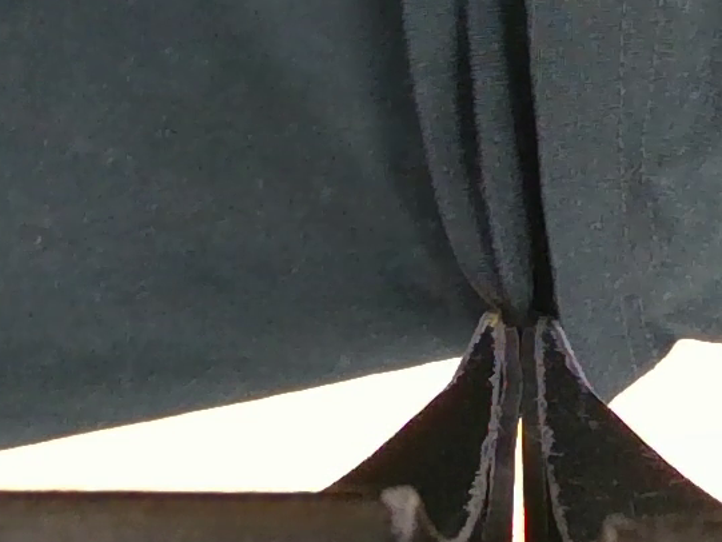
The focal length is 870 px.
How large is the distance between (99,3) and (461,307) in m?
0.08

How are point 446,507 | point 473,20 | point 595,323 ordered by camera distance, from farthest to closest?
point 595,323
point 473,20
point 446,507

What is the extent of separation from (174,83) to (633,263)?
0.09 m

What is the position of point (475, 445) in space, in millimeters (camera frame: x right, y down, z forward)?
(12, 18, 89)

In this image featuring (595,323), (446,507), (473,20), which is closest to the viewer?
(446,507)

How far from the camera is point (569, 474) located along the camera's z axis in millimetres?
80

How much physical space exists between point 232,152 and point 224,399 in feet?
0.17

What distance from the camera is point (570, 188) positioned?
151mm

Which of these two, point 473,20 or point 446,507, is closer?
point 446,507

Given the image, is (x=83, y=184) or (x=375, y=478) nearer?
(x=375, y=478)

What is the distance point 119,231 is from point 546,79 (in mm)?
77

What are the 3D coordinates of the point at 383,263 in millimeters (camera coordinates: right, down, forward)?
(5, -1, 164)

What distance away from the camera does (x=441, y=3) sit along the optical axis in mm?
141

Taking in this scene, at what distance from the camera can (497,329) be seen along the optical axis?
13.4 centimetres

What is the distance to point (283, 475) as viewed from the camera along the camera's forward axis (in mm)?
190

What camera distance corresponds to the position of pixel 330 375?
176 millimetres

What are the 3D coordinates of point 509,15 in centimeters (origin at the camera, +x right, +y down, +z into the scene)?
(2.5, -4.3, 14.2)

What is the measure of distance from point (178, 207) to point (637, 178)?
0.08 meters

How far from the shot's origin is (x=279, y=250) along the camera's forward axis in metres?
0.16

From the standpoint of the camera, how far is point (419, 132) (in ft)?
0.50

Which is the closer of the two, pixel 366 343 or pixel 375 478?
pixel 375 478

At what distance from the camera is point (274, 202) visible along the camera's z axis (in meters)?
0.16

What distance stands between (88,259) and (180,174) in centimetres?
2.2
